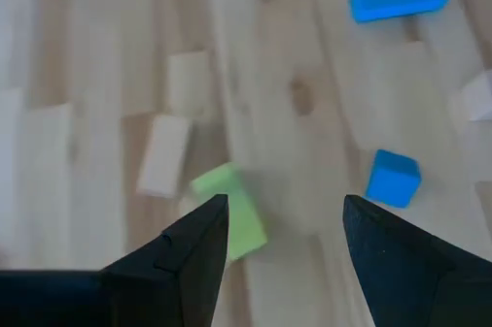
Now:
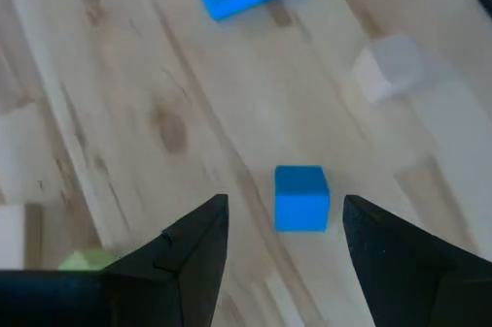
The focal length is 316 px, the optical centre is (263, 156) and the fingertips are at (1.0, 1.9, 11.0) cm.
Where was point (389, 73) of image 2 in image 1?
out of view
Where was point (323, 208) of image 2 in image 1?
[410, 189]
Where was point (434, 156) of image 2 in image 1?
out of view
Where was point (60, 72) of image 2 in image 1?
[229, 34]
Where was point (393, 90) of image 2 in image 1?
out of view
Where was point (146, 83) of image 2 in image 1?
[292, 59]
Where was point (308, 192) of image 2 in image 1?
[403, 174]
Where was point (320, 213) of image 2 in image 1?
[406, 193]
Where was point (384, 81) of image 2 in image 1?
out of view
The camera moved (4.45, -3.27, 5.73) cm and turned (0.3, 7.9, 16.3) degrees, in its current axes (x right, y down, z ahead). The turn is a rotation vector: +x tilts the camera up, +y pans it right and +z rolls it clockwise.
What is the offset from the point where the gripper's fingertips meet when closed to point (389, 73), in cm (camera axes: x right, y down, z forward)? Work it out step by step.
In image 1: out of view, so can't triangulate
Depth ≈ 19.0 cm
Right of the camera = (x − centre x) × depth ÷ focal length = (389 − 263) × 19.0 ÷ 316 = 7.6 cm
Down from the camera = (y − centre y) × depth ÷ focal length = (73 − 156) × 19.0 ÷ 316 = -5.0 cm
From the fingertips = (right, down, depth) − fingertips = (7.6, -5.0, 19.0) − (1.0, 1.9, 11.0) = (6.6, -6.9, 8.0) cm
Would the fingertips close on that exact spot? no
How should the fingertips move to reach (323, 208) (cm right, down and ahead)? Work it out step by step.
In image 1: (410, 189)
Lens distortion: small
Corrected for the turn = (410, 189) rotated by (-0.3, -7.9, -16.3) degrees = (364, 154)
Parallax in y = 154 − 208 = -54 px
Pixels from centre = 154 − 156 = -2 px
Depth = (focal length × move down − pixels from centre × move ahead) ÷ parallax = (316 × (-3.27) − (-2) × 5.73) ÷ (-54) = (-1033.32 − (-11.46)) ÷ (-54) = -1021.86 ÷ (-54) = 18.9 cm
Right of the camera = (x − centre x) × depth ÷ focal length = (323 − 263) × 18.9 ÷ 316 = 3.6 cm
Down from the camera = (y − centre y) × depth ÷ focal length = (208 − 156) × 18.9 ÷ 316 = 3.1 cm
From the fingertips = (right, down, depth) − fingertips = (3.6, 3.1, 18.9) − (1.0, 1.9, 11.0) = (2.6, 1.2, 7.9) cm
Would the fingertips close on that exact spot? no
